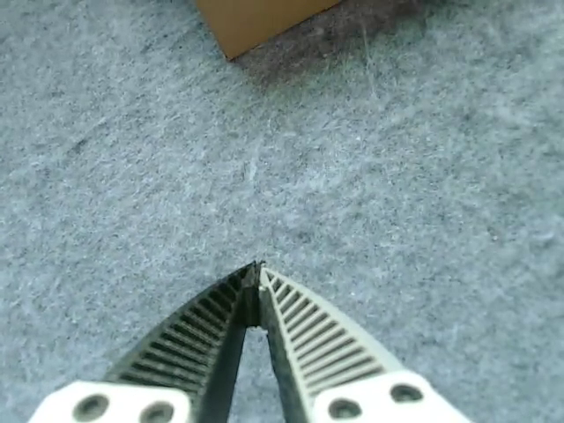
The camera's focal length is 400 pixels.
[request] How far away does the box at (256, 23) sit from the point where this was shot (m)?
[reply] Roughly 0.169 metres.
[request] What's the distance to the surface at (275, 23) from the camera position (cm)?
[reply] 17.3 centimetres from the camera.
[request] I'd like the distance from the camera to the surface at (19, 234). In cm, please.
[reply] I'd estimate 18.7 centimetres.
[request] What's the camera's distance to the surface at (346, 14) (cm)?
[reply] The depth is 17.5 centimetres.
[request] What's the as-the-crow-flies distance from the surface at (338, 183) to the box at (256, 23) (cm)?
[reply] Around 7.7 centimetres.
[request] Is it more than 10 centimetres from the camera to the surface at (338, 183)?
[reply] yep
